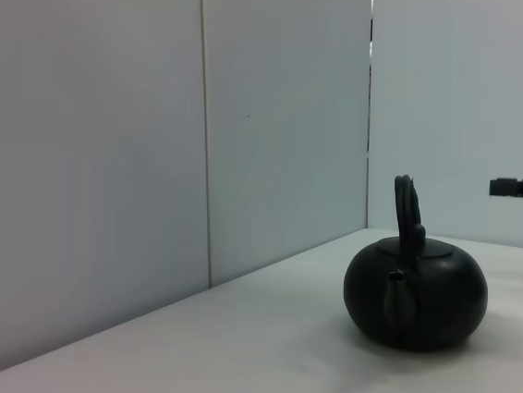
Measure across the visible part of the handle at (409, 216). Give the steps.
True size ≈ 7.8 cm
Endpoints: (406, 175), (414, 260)
Size in the image = √((414 - 406)² + (260 - 175)²) = 85 px
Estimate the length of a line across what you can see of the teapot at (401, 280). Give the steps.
True size ≈ 11.2 cm
Endpoints: (352, 319), (449, 244)
Size in the image = √((449 - 352)² + (319 - 244)²) = 123 px
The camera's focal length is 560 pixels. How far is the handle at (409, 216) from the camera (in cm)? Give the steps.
Depth = focal length · true size / size in the image = 560 · 7.8 / 85 = 51.4 cm
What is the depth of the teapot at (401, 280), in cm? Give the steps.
Depth = focal length · true size / size in the image = 560 · 11.2 / 123 = 51.0 cm
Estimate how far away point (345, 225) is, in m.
0.960
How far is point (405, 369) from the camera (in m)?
0.486
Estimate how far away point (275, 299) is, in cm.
66.3
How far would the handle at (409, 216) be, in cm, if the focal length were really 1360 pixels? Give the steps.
Depth = focal length · true size / size in the image = 1360 · 7.8 / 85 = 124.8 cm
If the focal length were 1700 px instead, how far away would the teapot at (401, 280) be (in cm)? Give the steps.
Depth = focal length · true size / size in the image = 1700 · 11.2 / 123 = 154.8 cm
